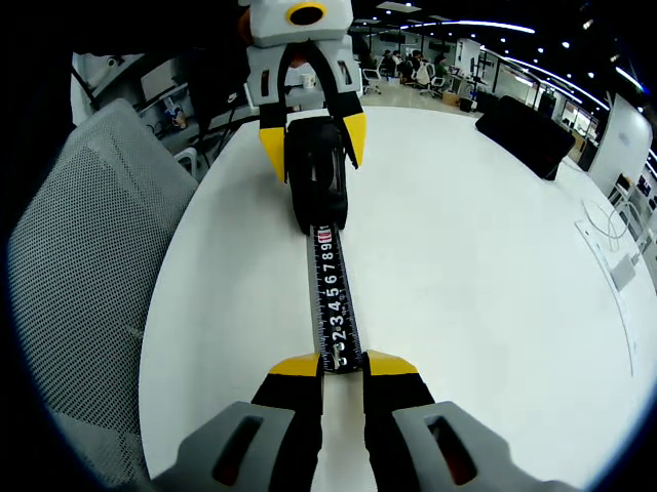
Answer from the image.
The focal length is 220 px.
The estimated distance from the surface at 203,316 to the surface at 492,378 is 22 cm.
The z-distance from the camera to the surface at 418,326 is 13 cm.
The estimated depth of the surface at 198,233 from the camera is 20 cm.
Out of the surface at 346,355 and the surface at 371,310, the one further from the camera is the surface at 371,310.
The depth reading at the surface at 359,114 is 15 cm.
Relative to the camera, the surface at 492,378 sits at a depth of 10 cm.
